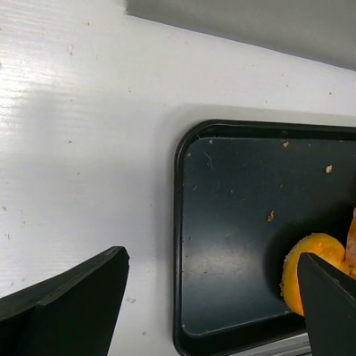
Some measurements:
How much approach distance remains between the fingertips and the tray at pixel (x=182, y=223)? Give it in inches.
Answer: Approx. 4.6 inches.
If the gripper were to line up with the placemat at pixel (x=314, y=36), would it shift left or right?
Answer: The placemat at pixel (x=314, y=36)? right.
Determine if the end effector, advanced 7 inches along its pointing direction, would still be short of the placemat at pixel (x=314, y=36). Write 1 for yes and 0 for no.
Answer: 1
